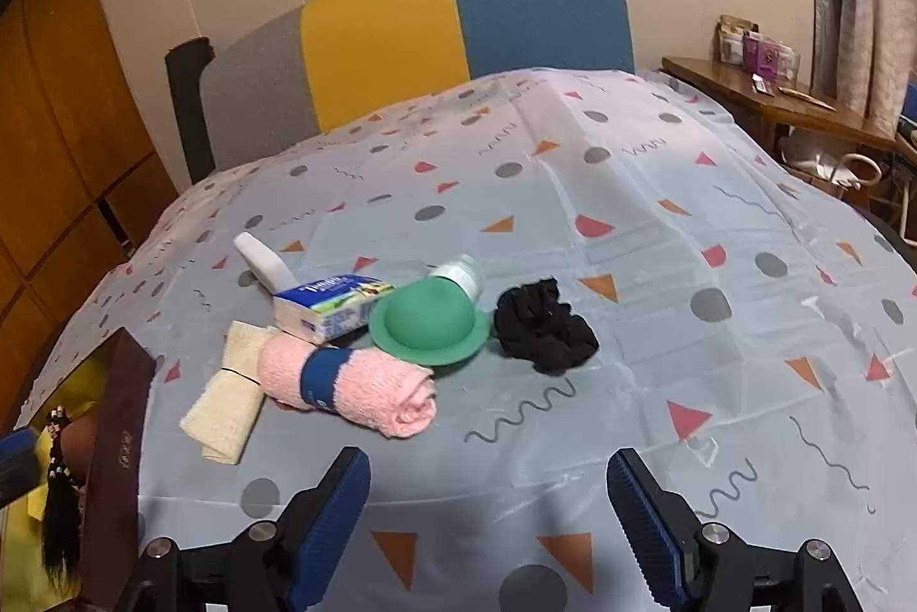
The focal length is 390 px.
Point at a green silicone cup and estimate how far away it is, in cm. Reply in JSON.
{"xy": [430, 320], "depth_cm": 23.0}
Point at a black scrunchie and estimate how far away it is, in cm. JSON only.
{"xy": [545, 326], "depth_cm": 23.2}
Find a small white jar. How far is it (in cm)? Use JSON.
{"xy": [462, 272], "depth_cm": 25.8}
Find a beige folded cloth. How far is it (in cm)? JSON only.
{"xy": [227, 406], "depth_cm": 22.1}
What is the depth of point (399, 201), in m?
0.403
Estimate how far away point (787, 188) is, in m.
0.316
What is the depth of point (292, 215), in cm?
45.4
